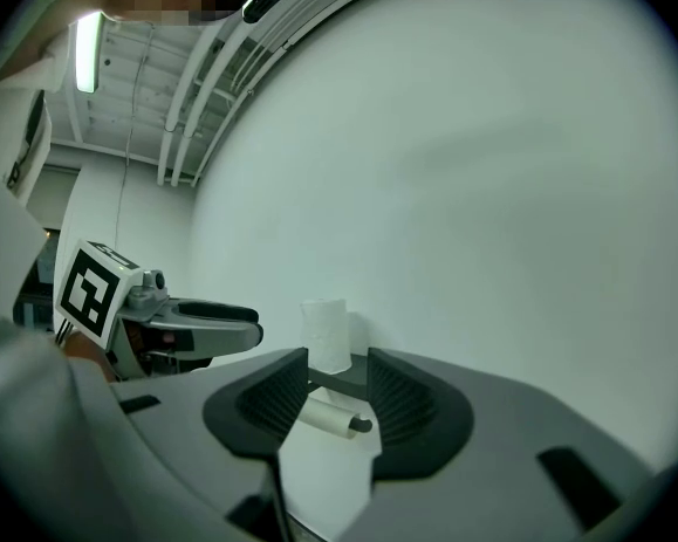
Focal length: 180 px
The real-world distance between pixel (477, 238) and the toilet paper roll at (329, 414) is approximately 0.297 m.
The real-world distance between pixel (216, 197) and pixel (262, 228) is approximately 0.786 m.
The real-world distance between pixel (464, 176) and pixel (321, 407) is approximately 0.373 m.
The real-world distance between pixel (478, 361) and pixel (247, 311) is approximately 0.297 m.
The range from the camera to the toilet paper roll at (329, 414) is 0.200 m.
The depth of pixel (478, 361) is 0.176 m.
